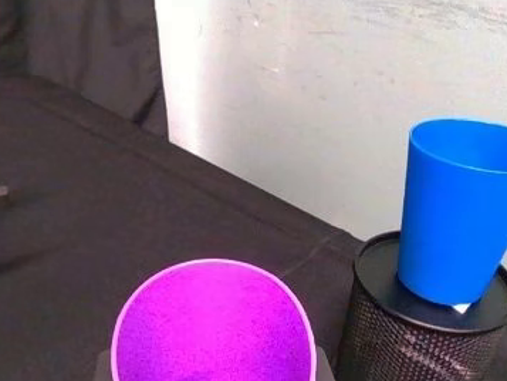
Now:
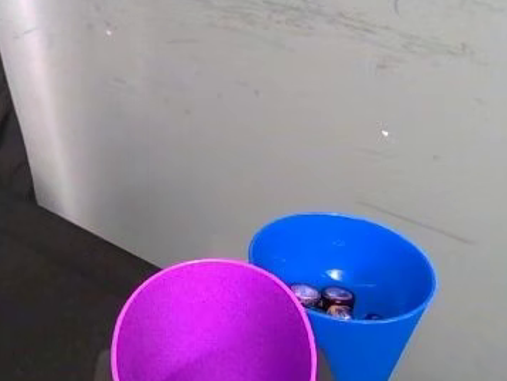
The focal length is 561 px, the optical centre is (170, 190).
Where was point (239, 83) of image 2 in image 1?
[375, 71]
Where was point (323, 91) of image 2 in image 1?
[457, 81]
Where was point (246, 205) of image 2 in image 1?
[369, 187]
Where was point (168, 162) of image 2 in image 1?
[297, 145]
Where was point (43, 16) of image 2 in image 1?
[196, 8]
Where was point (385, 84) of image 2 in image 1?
out of view
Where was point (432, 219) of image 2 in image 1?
out of view
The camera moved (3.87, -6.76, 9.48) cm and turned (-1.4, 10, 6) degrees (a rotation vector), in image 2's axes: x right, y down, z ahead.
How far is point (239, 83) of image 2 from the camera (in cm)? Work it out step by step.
Match in image 1: (375, 71)
Lens distortion: small
Corrected for the turn = (375, 71) rotated by (1.4, -10, -6) degrees = (257, 47)
Disparity in y = 47 - 83 = -36 px
Pixels from centre = 47 - 190 = -143 px
Depth = (focal length * move down - pixels from centre * move ahead) / disparity = (561 * (-6.76) - (-143) * 9.48) / (-36) = (-3792.36 - (-1355.64)) / (-36) = -2436.72 / (-36) = 67.7 cm
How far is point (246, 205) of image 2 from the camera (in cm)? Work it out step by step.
Match in image 1: (369, 187)
Lens distortion: small
Corrected for the turn = (369, 187) rotated by (1.4, -10, -6) degrees = (262, 159)
Disparity in y = 159 - 205 = -46 px
Pixels from centre = 159 - 190 = -31 px
Depth = (focal length * move down - pixels from centre * move ahead) / disparity = (561 * (-6.76) - (-31) * 9.48) / (-46) = (-3792.36 - (-293.88)) / (-46) = -3498.48 / (-46) = 76.1 cm
